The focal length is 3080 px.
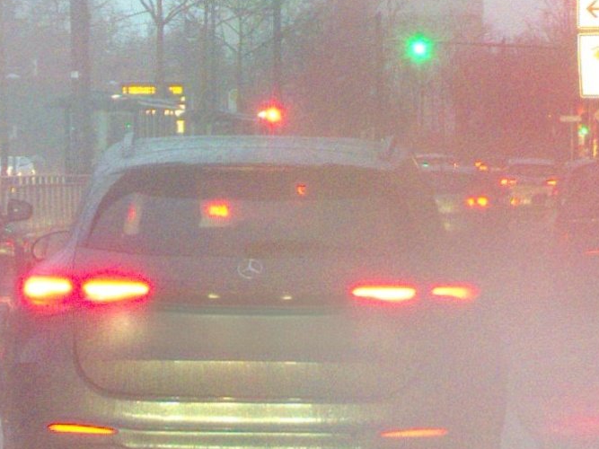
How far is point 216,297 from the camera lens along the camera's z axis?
34.4 feet

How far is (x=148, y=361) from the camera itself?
413 inches

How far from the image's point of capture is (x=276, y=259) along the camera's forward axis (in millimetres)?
10487

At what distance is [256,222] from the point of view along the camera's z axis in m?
10.5

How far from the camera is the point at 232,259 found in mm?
10472

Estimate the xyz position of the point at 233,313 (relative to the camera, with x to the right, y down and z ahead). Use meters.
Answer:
(-0.23, 0.30, 10.46)

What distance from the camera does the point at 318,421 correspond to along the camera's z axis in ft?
34.3

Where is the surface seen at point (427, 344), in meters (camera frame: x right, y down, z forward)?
(0.43, 0.41, 10.46)

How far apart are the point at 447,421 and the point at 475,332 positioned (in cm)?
32

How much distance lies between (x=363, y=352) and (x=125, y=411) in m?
0.83

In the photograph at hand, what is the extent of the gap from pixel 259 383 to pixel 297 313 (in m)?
0.27

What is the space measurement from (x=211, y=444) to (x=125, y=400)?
0.33 meters

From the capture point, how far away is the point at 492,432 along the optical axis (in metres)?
10.4

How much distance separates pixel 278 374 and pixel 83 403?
0.67 metres

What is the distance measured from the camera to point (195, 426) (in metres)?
10.4

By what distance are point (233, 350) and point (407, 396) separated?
2.00ft

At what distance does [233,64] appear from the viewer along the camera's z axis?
10.4 metres

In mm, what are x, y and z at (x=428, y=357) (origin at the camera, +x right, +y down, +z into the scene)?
(439, 450, 10484)
